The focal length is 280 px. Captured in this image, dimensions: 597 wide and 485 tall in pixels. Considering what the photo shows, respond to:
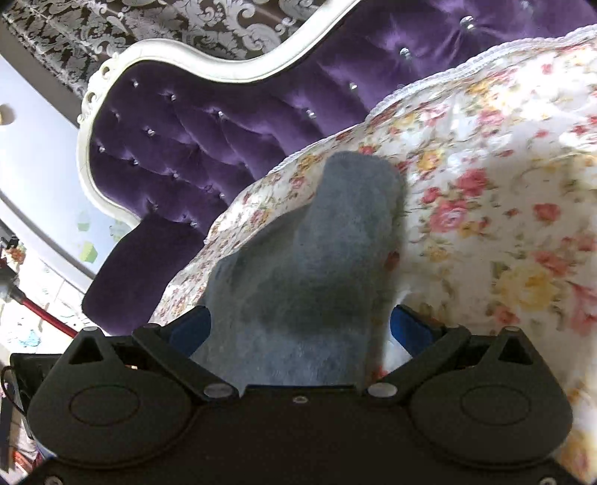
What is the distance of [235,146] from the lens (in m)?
0.509

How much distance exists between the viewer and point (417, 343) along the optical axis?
9.7cm

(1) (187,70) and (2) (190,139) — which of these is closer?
(1) (187,70)

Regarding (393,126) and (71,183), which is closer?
(393,126)

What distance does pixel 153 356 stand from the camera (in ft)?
0.221

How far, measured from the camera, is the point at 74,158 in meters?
0.625

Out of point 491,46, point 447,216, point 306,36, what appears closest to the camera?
point 447,216

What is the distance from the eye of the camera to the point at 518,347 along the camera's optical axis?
0.064 metres

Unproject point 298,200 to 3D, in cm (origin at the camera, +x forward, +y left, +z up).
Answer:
(33.1, 0.5, 5.4)

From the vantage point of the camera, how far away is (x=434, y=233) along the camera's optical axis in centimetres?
15.1

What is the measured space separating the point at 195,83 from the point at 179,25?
159mm

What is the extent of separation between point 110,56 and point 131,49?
0.380ft

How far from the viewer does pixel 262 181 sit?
1.415ft

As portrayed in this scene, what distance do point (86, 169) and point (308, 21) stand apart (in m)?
0.646

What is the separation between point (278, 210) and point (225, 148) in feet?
0.834

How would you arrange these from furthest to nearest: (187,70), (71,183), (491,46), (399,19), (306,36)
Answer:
(71,183)
(187,70)
(306,36)
(399,19)
(491,46)

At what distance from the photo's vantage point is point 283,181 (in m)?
0.377

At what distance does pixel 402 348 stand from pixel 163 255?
608 millimetres

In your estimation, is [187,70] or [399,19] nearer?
[399,19]

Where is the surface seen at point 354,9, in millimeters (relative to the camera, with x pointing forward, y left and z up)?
(257, -67, 303)

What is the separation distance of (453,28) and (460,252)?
26.8 cm

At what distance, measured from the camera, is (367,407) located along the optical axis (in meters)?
0.052

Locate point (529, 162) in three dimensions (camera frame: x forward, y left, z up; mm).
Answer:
(118, -134, 49)
